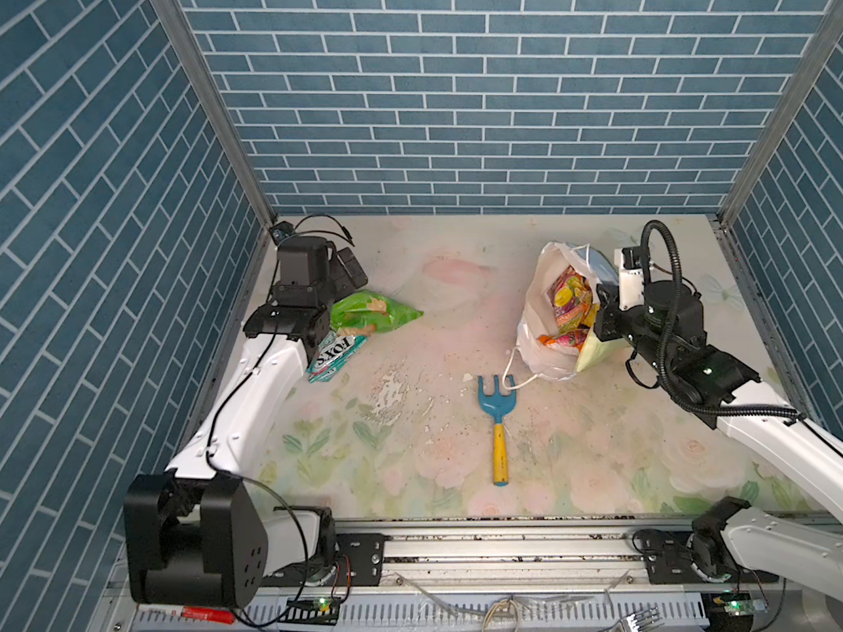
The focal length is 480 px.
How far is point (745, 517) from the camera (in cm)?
64.0
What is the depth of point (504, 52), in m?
0.952
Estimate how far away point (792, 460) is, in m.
0.489
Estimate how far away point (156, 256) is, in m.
0.852
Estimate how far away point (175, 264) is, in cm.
91.1
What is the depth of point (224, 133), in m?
1.064
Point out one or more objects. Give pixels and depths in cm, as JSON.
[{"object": "white slotted cable duct", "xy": [418, 610], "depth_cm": 71.4}, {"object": "beige cord loop", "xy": [509, 602], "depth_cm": 70.5}, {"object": "metal fork", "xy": [639, 621], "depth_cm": 69.2}, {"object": "blue yellow toy rake", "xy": [499, 404], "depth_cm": 90.3}]
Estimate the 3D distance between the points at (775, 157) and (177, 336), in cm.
131.4
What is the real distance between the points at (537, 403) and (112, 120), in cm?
85.9
